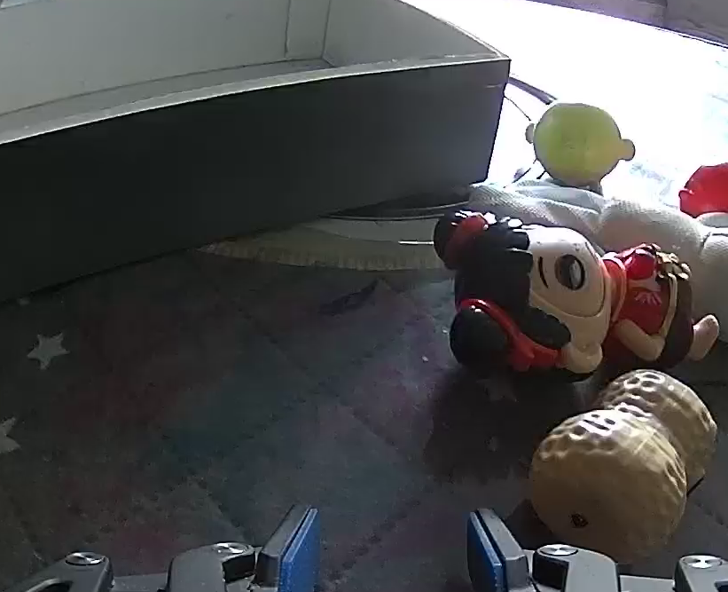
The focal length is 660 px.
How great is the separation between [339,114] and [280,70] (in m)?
0.185

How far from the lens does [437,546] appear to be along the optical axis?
0.582ft

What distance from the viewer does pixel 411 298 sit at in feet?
0.847

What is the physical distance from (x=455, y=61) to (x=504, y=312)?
13.4 centimetres

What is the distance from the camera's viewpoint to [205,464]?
0.192 meters

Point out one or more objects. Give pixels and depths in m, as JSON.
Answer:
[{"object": "open box", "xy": [179, 154], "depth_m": 0.236}, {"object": "worktop", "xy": [125, 413], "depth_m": 0.205}]

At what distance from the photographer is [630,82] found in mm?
498

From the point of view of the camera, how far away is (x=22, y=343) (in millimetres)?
224

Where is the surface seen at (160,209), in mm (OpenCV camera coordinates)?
(-79, -34, 248)

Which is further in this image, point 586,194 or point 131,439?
point 586,194

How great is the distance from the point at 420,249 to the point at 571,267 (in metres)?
0.093

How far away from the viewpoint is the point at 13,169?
0.203 metres

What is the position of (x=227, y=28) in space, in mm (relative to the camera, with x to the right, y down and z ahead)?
(-90, -175, 402)

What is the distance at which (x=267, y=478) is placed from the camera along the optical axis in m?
0.190

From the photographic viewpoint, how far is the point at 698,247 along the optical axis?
0.791 feet

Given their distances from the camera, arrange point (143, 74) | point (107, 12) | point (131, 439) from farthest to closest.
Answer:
point (143, 74) → point (107, 12) → point (131, 439)

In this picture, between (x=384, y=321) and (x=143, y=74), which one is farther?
(x=143, y=74)

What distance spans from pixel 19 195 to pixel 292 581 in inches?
6.92
